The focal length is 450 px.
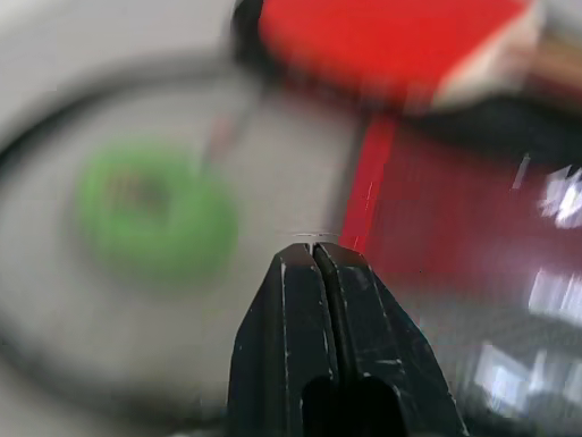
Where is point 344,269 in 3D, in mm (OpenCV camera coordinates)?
(9, 9, 79)

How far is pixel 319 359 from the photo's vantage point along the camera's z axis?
0.205 feet

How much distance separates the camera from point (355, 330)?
0.220 feet

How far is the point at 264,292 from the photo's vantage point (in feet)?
0.251

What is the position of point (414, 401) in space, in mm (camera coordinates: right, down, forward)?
(16, 24, 59)

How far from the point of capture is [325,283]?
0.253 feet

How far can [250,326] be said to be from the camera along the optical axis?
0.071m

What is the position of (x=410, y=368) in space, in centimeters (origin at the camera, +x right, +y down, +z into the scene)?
(1.7, 2.1, 6.3)

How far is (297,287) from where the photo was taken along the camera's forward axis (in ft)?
0.244

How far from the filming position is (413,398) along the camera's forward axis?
60mm

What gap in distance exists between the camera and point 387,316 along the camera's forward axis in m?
0.071

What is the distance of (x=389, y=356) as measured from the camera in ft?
0.211
